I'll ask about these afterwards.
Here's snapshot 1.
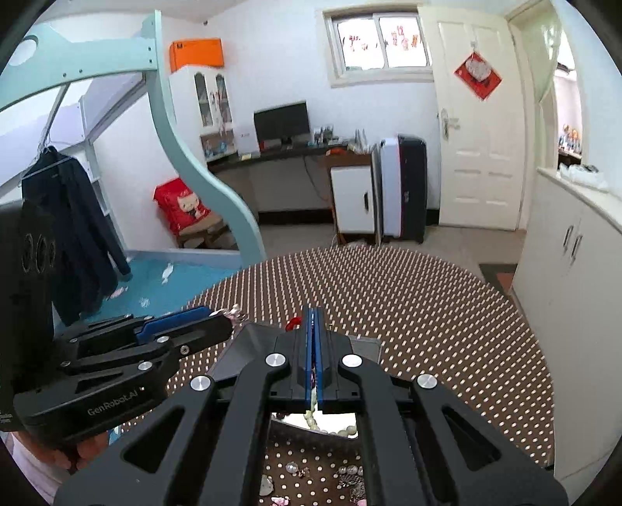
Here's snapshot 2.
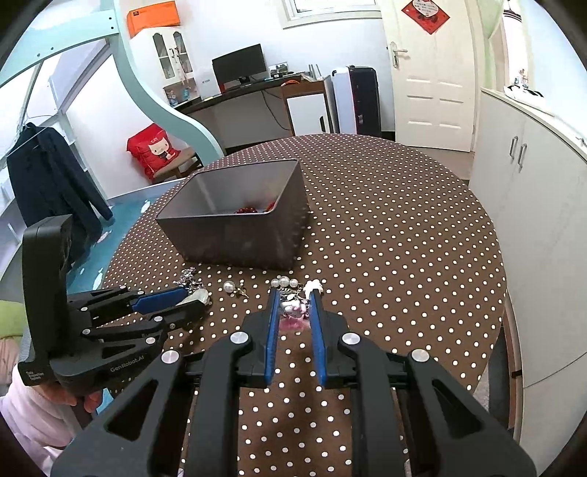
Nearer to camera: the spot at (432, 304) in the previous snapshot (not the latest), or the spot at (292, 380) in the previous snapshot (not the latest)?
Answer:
The spot at (292, 380) in the previous snapshot (not the latest) is closer to the camera.
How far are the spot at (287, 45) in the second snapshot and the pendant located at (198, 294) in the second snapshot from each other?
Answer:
About 2.19 m, straight-line.
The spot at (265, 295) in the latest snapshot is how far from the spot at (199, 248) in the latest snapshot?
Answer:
approx 0.09 m
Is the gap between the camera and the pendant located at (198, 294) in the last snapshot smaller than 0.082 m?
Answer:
no
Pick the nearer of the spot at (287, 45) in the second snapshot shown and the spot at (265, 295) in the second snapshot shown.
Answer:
Going with the spot at (265, 295) in the second snapshot shown.
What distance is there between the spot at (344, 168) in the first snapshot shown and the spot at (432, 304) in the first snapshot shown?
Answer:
Somewhere around 1.31 m.
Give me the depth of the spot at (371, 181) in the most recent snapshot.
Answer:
Around 0.29 m.
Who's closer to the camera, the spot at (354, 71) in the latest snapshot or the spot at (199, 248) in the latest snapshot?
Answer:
Closer: the spot at (199, 248) in the latest snapshot
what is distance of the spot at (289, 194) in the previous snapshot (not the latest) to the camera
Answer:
The spot at (289, 194) in the previous snapshot (not the latest) sits about 2.38 m away.
